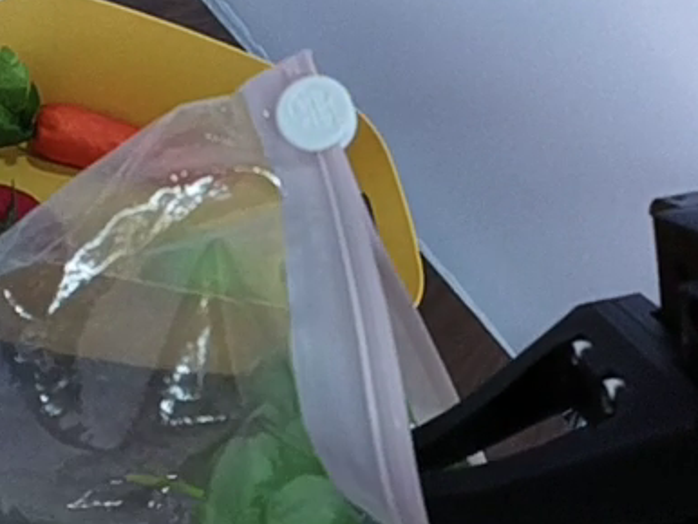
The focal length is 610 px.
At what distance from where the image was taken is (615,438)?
3.65 inches

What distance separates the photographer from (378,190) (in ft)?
1.53

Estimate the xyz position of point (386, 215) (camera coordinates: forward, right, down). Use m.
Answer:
(0.450, 0.027, -0.034)

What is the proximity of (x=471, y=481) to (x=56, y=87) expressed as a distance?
1.338 ft

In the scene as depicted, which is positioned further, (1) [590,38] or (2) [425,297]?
(2) [425,297]

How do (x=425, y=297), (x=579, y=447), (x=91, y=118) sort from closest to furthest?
(x=579, y=447) < (x=91, y=118) < (x=425, y=297)

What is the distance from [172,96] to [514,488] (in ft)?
1.33

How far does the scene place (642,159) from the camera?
53.8 centimetres

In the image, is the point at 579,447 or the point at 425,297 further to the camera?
the point at 425,297

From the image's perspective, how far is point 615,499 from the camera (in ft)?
0.30

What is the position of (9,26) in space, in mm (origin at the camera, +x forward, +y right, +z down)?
(327, -217, -148)

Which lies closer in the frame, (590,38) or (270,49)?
(590,38)

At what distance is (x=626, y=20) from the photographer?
495 mm

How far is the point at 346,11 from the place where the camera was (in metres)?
0.62

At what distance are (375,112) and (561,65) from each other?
8.17 inches

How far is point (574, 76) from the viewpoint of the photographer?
0.54 meters

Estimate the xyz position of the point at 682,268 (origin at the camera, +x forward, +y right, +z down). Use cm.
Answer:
(11.8, 7.2, 0.1)

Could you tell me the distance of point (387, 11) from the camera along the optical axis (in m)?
0.60

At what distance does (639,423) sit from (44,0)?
396mm

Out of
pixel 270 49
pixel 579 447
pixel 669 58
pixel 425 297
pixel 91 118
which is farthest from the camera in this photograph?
pixel 270 49

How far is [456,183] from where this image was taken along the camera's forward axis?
638 millimetres

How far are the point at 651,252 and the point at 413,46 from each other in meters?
0.33

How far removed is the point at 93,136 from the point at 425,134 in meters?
0.35
